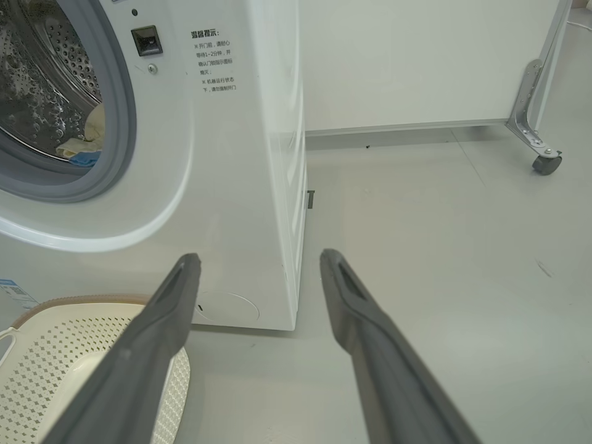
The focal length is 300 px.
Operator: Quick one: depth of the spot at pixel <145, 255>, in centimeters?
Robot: 41 centimeters, roughly.
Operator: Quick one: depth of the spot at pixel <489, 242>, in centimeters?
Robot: 69 centimeters, roughly.
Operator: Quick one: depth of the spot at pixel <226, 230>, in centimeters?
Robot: 36 centimeters, roughly.
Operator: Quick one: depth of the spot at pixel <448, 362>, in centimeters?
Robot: 50 centimeters, roughly.
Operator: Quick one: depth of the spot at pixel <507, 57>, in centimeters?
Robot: 82 centimeters, roughly.
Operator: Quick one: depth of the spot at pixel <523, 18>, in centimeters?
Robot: 76 centimeters, roughly.
